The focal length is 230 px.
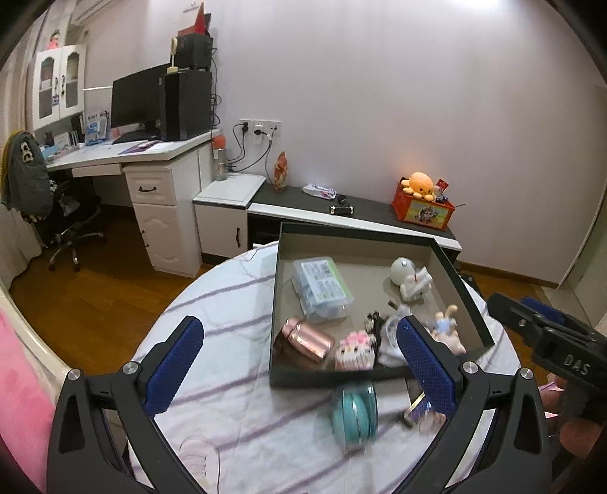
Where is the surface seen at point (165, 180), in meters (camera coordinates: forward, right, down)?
(0.878, -0.580, -0.305)

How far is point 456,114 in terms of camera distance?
3.200 feet

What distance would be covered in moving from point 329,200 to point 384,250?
3.067ft

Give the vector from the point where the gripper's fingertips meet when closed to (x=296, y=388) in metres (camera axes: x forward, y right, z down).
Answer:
(0.083, -0.002, 0.109)

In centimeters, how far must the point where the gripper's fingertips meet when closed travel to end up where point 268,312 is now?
17.2

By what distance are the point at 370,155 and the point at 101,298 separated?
70.96 inches

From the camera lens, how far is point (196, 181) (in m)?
1.10

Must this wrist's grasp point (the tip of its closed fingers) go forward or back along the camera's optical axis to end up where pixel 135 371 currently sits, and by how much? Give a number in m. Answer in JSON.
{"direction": "back", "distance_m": 0.071}

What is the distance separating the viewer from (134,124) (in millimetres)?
1125

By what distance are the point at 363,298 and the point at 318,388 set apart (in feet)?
0.51

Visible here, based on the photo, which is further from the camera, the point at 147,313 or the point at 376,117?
the point at 376,117

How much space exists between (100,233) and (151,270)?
68.6 centimetres

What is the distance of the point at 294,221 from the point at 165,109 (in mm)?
867

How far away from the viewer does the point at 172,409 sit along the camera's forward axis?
0.17 metres

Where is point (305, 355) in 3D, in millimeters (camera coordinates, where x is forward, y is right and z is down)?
(217, 8, 104)

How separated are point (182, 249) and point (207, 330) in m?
1.00

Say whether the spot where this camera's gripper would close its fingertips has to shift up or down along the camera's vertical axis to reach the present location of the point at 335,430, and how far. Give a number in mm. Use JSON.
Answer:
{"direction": "down", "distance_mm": 130}

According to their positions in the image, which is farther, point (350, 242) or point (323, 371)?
point (350, 242)

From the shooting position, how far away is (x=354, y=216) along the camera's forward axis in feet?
3.84

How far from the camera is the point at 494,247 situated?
143.8 cm

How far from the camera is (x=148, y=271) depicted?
1230mm

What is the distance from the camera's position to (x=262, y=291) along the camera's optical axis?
31.9 cm

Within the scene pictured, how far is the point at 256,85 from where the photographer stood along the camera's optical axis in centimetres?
105.5

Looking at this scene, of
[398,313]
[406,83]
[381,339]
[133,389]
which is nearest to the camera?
[133,389]

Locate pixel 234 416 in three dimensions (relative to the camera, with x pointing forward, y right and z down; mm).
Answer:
(180, -62, 162)

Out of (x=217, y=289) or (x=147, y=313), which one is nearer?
(x=217, y=289)

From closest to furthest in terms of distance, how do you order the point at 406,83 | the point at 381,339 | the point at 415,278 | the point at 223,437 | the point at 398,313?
the point at 223,437 < the point at 381,339 < the point at 398,313 < the point at 415,278 < the point at 406,83
